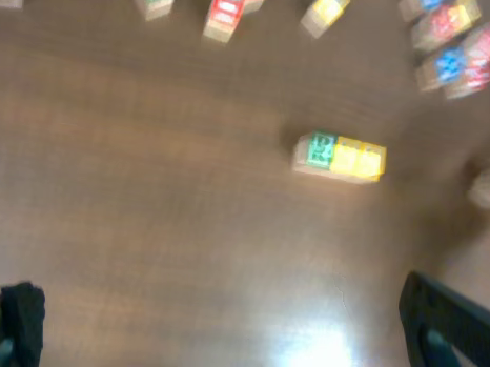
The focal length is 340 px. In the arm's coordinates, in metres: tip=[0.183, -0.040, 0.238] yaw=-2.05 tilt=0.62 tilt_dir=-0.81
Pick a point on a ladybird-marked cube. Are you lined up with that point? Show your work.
Ladybird-marked cube: pixel (324, 13)
Where the gripper would land if lowered straight down: (152, 243)
Error right in the image: about 0.185 m
Error up in the image: about 0.260 m
Image right, in the arm's axes = (cos(yaw), sin(yaw)) = (cos(-2.05), sin(-2.05)) = (-0.461, -0.887)
Image up, in the arm's axes = (-sin(yaw), cos(yaw)) = (0.887, -0.461)
Move = error right * image right + error up * image up = 0.185 * (-0.461, -0.887) + 0.260 * (0.887, -0.461) = (0.145, -0.284) m
Target = tip + move = (0.183, -0.040) + (0.145, -0.284) = (0.328, -0.324) m
Length of the move = sqrt(0.145^2 + (-0.284)^2) = 0.319 m
Lined up (within 0.02 m)? 0.319 >= 0.02, so no
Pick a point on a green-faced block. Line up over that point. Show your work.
Green-faced block: pixel (322, 142)
Where the gripper would land if lowered straight down: (152, 243)
Error right in the image: about 0.175 m
Error up in the image: about 0.106 m
Image right, in the arm's axes = (cos(yaw), sin(yaw)) = (cos(-2.05), sin(-2.05)) = (-0.461, -0.887)
Image up, in the arm's axes = (-sin(yaw), cos(yaw)) = (0.887, -0.461)
Move = error right * image right + error up * image up = 0.175 * (-0.461, -0.887) + 0.106 * (0.887, -0.461) = (0.013, -0.204) m
Target = tip + move = (0.183, -0.040) + (0.013, -0.204) = (0.196, -0.244) m
Length of the move = sqrt(0.013^2 + (-0.204)^2) = 0.204 m
Lined up before moving (within 0.02 m)? 0.204 >= 0.02, so no
